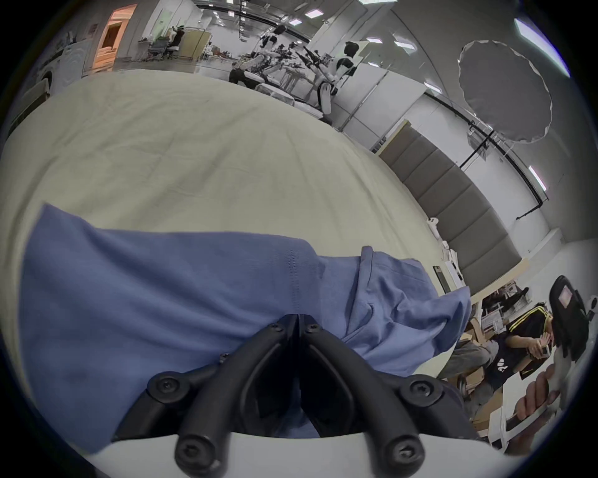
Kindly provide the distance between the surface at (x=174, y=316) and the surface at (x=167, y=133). 23.3 cm
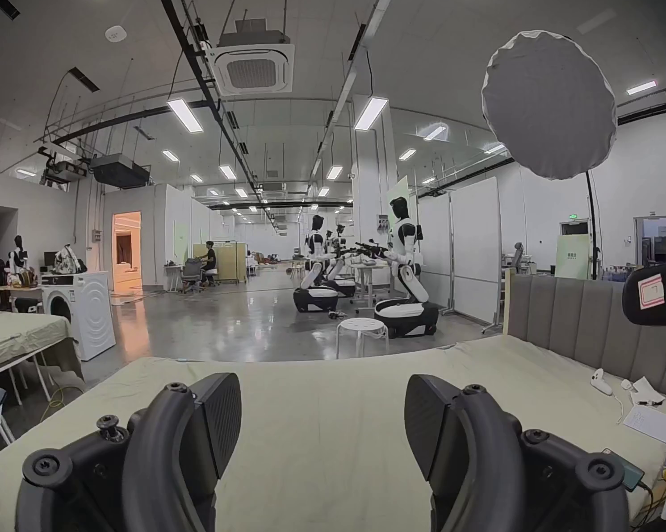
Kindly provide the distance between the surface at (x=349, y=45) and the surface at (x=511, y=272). 536.2 cm
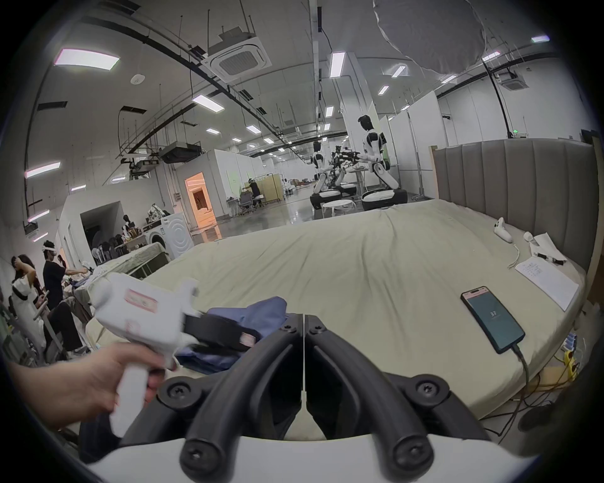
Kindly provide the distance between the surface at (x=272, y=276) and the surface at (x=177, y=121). 924.4 cm
